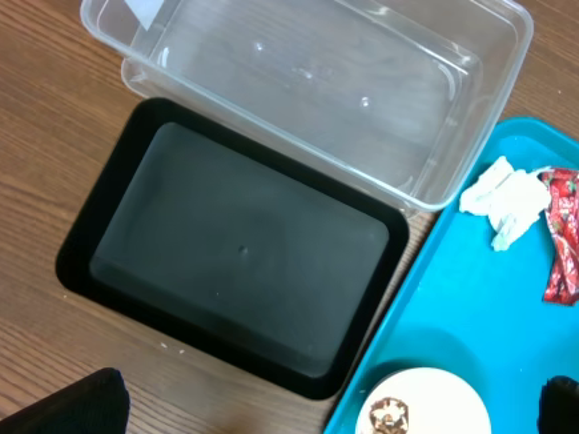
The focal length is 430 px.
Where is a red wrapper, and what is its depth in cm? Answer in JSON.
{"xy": [571, 185], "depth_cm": 42.1}
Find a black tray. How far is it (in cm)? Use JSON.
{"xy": [229, 246], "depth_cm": 41.3}
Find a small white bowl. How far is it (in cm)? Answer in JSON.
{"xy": [447, 413], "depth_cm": 39.9}
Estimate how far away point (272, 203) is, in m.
0.418
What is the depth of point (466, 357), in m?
0.427
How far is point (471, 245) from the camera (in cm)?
43.4
